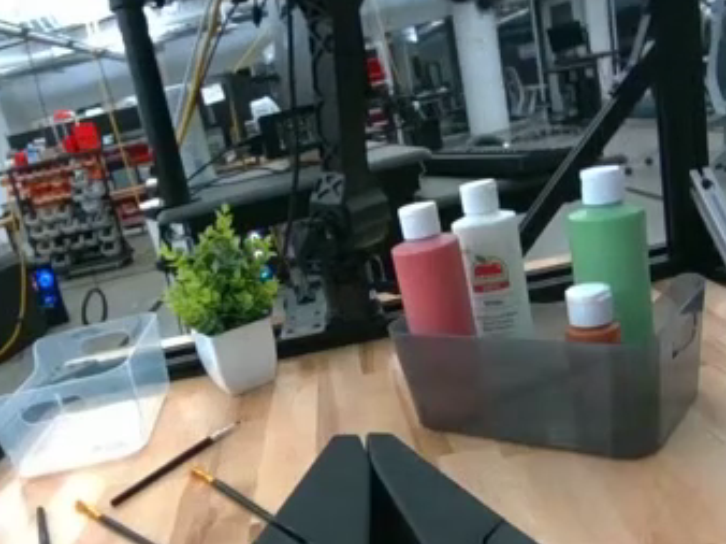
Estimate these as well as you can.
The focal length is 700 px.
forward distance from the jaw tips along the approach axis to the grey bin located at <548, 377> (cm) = 31.7
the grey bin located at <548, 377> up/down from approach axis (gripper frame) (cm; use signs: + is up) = -12.0
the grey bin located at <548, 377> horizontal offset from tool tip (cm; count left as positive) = -14.9
